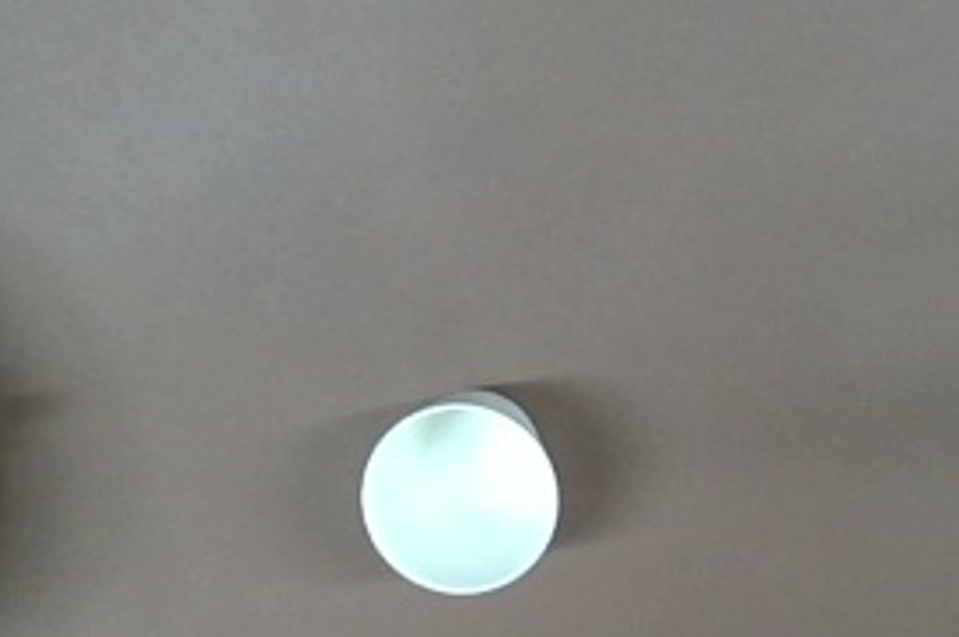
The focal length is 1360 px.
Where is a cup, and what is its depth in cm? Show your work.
Pixel: (460, 495)
Endpoints: (428, 404), (490, 590)
Span in the image = sqrt((490 - 428)^2 + (590 - 404)^2) = 196 px
Real span ≈ 7.9 cm
Depth = focal length * real span / span in the image = 1360 * 7.9 / 196 = 54.8 cm
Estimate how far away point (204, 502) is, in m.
0.62
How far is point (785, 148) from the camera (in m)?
0.57
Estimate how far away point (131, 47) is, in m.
0.58
